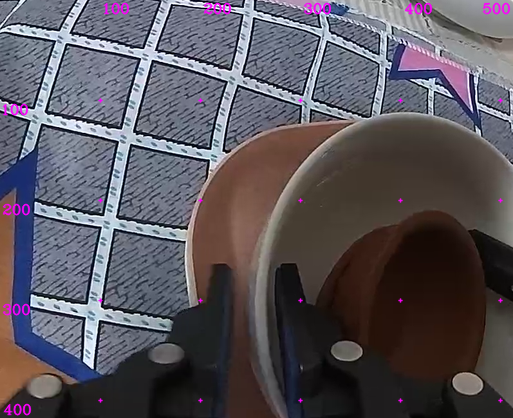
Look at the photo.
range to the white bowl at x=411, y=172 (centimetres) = 14
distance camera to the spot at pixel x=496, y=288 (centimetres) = 13
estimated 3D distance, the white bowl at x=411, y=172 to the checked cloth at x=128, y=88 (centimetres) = 12
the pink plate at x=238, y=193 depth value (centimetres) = 14
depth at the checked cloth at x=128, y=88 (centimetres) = 16
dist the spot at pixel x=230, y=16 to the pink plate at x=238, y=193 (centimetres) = 10
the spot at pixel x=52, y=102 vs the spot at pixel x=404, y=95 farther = spot at pixel x=404, y=95
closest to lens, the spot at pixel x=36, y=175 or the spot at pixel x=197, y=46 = spot at pixel x=36, y=175
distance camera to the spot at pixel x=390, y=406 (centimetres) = 6
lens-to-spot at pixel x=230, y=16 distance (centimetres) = 18
